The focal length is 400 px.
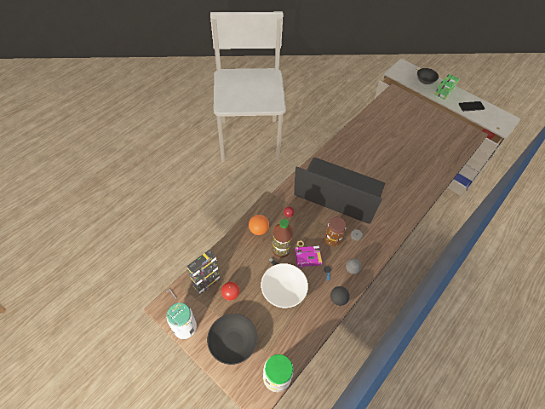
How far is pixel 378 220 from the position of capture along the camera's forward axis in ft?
5.33

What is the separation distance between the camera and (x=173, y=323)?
4.011 feet

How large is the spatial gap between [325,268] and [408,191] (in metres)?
0.53

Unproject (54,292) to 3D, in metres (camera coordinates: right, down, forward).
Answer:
(-1.210, 0.488, 2.225)

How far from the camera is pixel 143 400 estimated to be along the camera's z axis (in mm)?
1942

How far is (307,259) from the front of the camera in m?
1.48

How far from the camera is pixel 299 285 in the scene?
143.8 centimetres

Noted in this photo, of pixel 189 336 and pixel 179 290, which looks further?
pixel 179 290

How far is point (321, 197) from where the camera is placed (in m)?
1.59

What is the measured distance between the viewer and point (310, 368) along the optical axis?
2048 mm

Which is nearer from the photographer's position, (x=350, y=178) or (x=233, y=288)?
(x=233, y=288)

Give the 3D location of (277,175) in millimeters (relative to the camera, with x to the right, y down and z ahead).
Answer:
(32, -200, 2740)

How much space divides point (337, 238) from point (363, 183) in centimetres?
34.1

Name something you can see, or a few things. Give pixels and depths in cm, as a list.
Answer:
- bowl [284,285]: 144.7 cm
- box [308,256]: 149.0 cm
- bottle [282,239]: 139.9 cm

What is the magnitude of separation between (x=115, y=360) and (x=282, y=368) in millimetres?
1236

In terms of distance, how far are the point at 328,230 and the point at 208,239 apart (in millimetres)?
1136

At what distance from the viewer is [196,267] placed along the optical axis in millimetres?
1280
